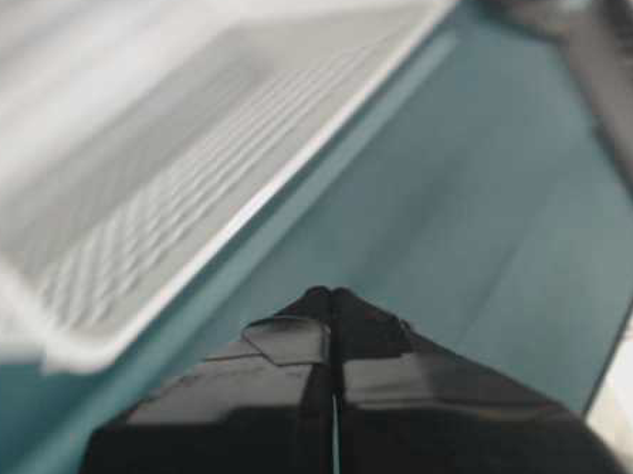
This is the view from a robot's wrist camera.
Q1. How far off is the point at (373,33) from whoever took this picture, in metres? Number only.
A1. 0.483

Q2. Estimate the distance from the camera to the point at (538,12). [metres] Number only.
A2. 0.760

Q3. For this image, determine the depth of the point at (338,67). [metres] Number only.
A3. 0.454

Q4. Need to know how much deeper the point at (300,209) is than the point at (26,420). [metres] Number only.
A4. 0.138

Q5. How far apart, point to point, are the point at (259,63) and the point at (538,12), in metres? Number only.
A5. 0.336

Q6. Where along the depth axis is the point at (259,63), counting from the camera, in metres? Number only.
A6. 0.522

